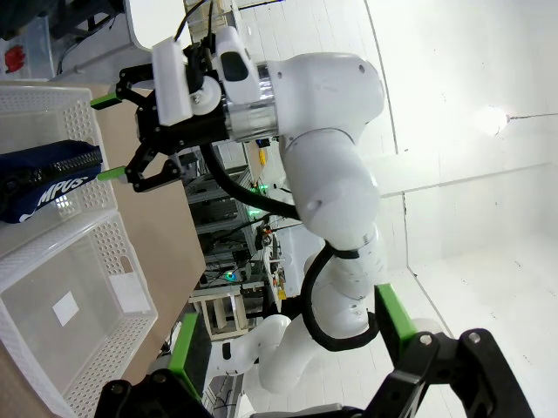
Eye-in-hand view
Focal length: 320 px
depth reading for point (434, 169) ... 337.3 centimetres.
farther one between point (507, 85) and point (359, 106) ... Point (507, 85).
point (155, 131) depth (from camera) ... 32.5 centimetres.
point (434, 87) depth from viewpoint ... 303.7 centimetres.
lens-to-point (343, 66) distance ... 30.6 centimetres.
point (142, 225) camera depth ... 63.9 centimetres.
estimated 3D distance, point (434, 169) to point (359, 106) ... 357.0 centimetres.
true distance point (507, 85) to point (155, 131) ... 419.8 centimetres.
